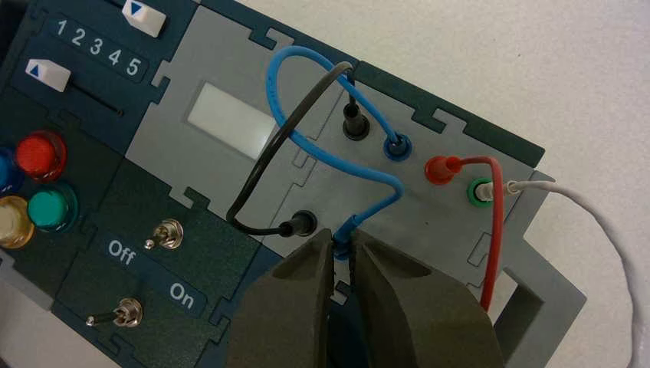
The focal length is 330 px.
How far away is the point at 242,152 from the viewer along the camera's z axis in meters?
0.18

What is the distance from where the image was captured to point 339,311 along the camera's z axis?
0.17 m

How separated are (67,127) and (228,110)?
0.11m

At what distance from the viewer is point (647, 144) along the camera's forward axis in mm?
217

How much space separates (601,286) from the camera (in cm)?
22.0

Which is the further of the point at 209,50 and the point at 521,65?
the point at 521,65

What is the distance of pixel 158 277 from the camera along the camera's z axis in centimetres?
18.7

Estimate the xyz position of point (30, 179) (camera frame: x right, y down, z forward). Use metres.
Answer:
(-0.183, -0.004, 0.204)

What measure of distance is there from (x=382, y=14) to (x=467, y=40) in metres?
0.07

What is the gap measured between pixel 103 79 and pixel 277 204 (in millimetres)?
133

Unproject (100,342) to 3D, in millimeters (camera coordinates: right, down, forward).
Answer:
(-132, 94, 194)

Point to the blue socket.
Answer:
(398, 147)

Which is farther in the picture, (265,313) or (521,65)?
(521,65)

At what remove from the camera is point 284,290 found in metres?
0.08

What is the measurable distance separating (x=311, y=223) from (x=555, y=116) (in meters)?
0.19

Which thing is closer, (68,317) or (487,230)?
(487,230)

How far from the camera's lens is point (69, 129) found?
0.20 m

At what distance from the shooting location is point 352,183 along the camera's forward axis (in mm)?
167
